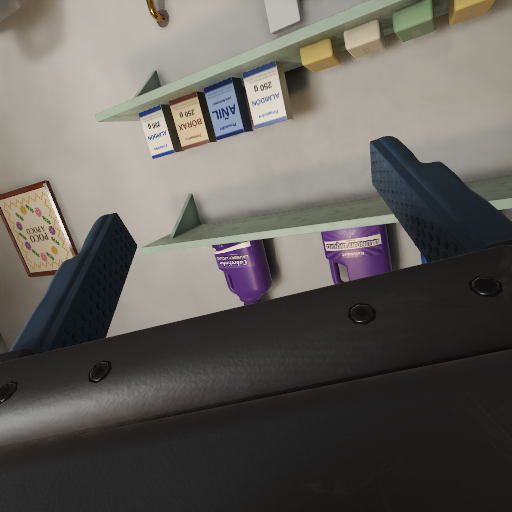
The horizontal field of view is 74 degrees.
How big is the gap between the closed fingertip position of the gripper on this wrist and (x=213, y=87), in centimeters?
77.9

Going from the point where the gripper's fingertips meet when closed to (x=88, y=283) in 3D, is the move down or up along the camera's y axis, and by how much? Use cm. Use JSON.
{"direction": "down", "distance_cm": 3.5}

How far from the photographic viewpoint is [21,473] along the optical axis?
2.09 inches

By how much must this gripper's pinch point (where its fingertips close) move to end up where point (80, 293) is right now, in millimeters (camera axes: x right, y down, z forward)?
(-53, 38, -37)

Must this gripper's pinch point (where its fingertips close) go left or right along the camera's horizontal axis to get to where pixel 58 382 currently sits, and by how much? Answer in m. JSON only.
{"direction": "left", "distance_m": 0.033}

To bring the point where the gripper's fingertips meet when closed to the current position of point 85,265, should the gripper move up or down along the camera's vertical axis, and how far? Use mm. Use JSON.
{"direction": "down", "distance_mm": 29}

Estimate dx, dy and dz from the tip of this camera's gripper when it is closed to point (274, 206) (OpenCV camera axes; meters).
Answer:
(0.061, -0.124, 0.883)

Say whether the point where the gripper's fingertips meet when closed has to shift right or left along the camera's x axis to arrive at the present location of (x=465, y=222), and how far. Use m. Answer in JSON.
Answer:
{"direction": "right", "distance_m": 0.059}

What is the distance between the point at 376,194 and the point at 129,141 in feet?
2.723

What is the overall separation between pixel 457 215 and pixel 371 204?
77.5cm

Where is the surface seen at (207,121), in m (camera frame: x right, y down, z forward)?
(-0.126, -0.349, 0.883)

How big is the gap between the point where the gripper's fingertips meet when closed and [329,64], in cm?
73.5

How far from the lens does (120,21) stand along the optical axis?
3.362 ft

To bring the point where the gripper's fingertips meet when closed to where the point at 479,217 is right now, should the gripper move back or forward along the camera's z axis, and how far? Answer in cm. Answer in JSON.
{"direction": "back", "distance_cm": 6.3}

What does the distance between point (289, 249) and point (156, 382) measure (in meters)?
1.012

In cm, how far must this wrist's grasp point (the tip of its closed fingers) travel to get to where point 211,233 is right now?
82.1

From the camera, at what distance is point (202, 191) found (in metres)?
1.119

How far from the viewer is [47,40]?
1158mm

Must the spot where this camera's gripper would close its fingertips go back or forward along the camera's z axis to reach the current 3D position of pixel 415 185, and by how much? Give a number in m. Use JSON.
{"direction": "back", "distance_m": 0.044}

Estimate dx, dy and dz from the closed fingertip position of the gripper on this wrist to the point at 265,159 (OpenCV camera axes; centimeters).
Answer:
(3.3, -25.5, 84.2)
